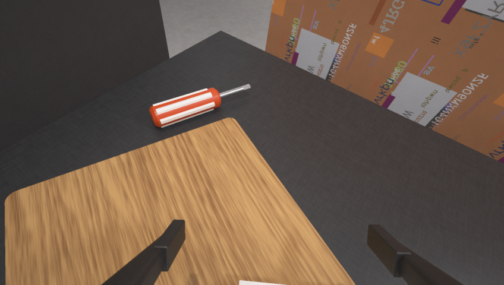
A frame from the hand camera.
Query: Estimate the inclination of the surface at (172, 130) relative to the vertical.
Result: 90°.
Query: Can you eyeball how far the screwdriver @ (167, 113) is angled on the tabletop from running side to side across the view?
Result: 32°.
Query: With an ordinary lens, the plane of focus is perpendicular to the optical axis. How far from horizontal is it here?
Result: 39°.
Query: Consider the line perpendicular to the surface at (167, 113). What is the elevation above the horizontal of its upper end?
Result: 36°.
